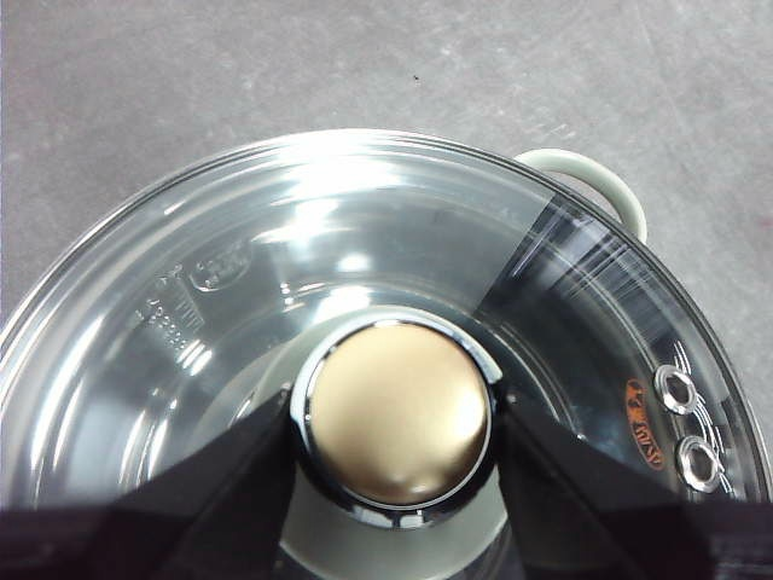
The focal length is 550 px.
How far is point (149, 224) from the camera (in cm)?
18.4
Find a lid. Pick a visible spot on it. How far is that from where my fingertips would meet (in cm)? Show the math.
Where the fingertips would meet: at (395, 401), depth: about 13.3 cm
Lid: at (167, 325), depth: about 19.5 cm
Forward = object depth - fingertip depth = 19.5 - 13.3 = 6.2 cm
Right of the fingertips: about -8.1 cm
Down from the fingertips: about -1.4 cm
Distance = sqrt(forward^2 + right^2 + down^2) = sqrt(6.2^2 + (-8.1)^2 + (-1.4)^2) = 10.3 cm
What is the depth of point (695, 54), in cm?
46.6
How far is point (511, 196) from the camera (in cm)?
20.4
